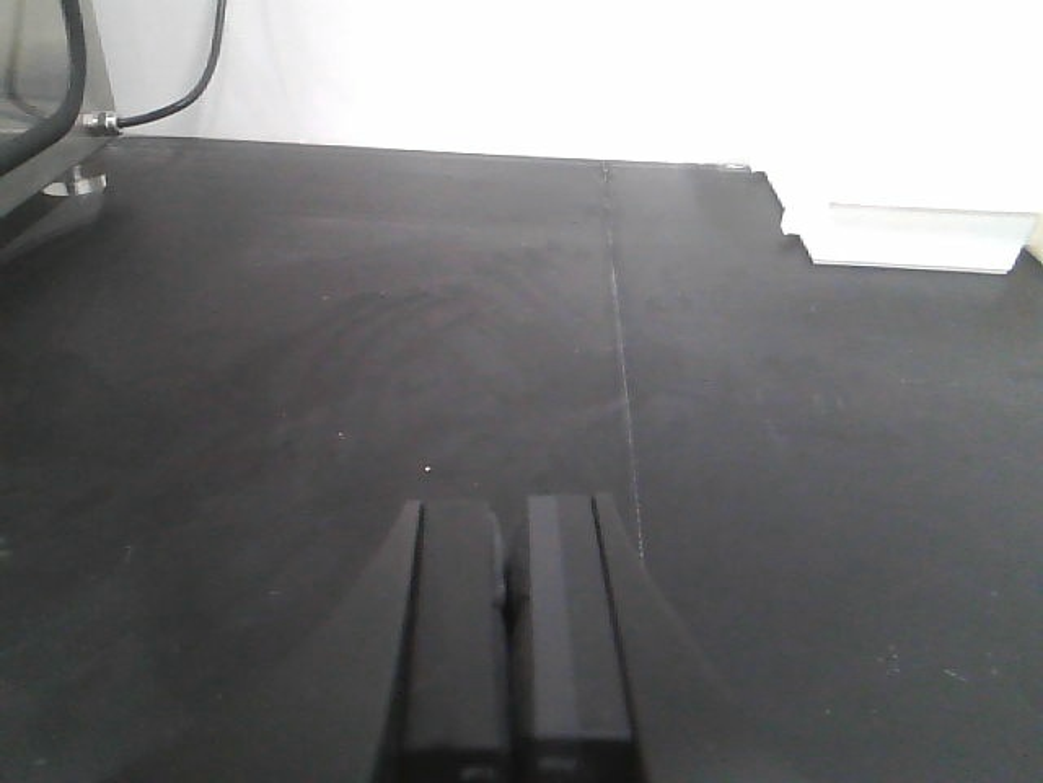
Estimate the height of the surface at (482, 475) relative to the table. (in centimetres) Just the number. 0.0
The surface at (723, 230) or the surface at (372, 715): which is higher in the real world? surface at (372, 715)
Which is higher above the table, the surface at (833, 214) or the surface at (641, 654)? surface at (641, 654)
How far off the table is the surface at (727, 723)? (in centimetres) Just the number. 17.8
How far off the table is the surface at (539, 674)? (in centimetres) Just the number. 17.2
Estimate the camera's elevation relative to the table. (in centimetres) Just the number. 24.1
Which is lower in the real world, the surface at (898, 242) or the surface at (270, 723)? surface at (898, 242)
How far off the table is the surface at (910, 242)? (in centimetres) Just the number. 2.4
